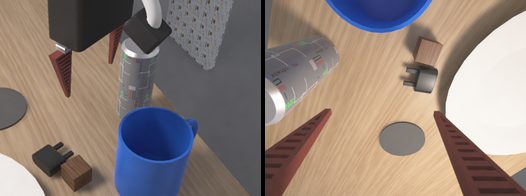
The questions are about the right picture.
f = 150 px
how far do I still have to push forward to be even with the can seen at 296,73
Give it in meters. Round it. 0.03
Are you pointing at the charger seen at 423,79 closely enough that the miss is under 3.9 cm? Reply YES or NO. NO
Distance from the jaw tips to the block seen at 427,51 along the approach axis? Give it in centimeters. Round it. 10
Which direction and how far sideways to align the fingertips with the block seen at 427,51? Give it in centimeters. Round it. 5 to the right
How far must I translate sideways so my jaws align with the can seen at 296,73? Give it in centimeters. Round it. 7 to the left
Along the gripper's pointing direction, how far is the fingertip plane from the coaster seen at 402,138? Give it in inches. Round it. 5
